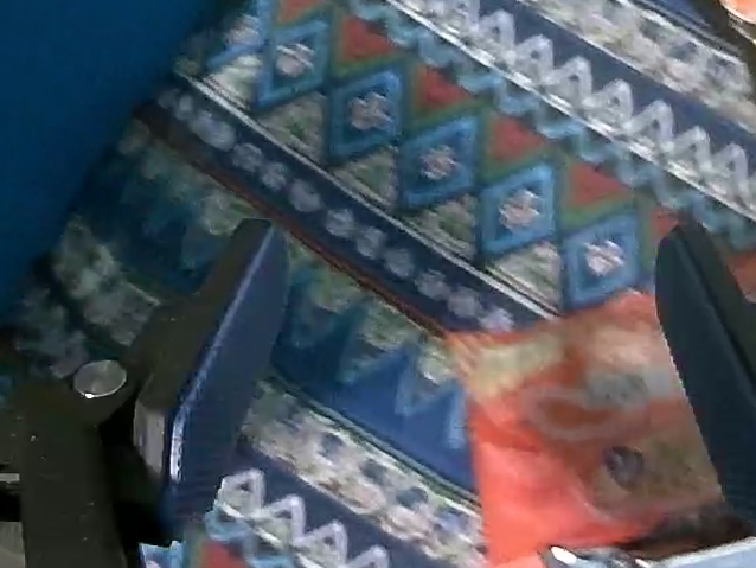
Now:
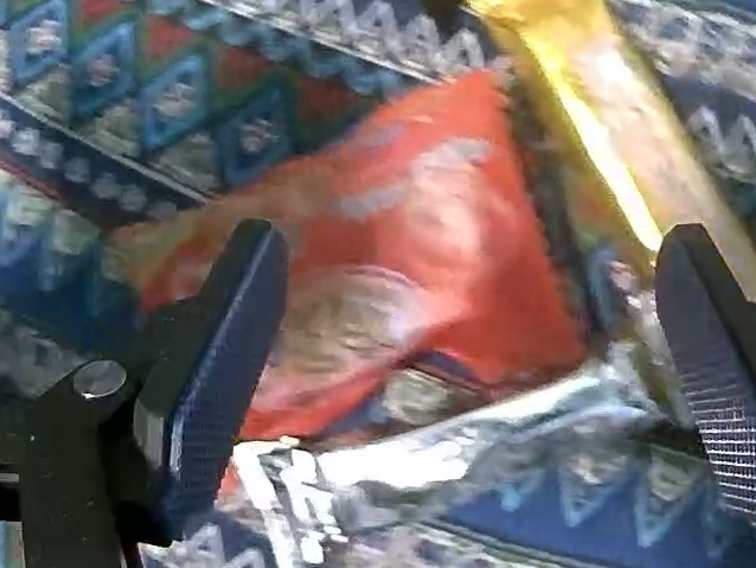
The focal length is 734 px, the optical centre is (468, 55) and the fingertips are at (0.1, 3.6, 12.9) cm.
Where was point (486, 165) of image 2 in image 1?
out of view
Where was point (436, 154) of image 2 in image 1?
out of view
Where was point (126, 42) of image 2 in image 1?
[468, 136]
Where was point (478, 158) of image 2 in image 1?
out of view
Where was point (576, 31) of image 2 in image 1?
out of view
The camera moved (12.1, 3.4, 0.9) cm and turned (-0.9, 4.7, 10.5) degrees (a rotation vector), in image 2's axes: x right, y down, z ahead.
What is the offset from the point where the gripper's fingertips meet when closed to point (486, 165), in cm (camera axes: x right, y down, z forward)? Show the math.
Match in image 1: out of view, so can't triangulate
Depth ~ 21.4 cm
Right of the camera = (x - centre x) * depth / focal length = (486 - 468) * 21.4 / 734 = 0.5 cm
Down from the camera = (y - centre y) * depth / focal length = (165 - 55) * 21.4 / 734 = 3.2 cm
Offset = (right, down, depth) - fingertips = (0.5, 3.2, 21.4) - (0.1, 3.6, 12.9) = (0.4, -0.4, 8.5) cm
Between the fingers? no
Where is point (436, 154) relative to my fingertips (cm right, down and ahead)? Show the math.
Match in image 1: out of view, so can't triangulate
Depth ~ 21.6 cm
Right of the camera = (x - centre x) * depth / focal length = (436 - 468) * 21.6 / 734 = -0.9 cm
Down from the camera = (y - centre y) * depth / focal length = (154 - 55) * 21.6 / 734 = 2.9 cm
Offset = (right, down, depth) - fingertips = (-0.9, 2.9, 21.6) - (0.1, 3.6, 12.9) = (-1.0, -0.7, 8.7) cm
Between the fingers? no
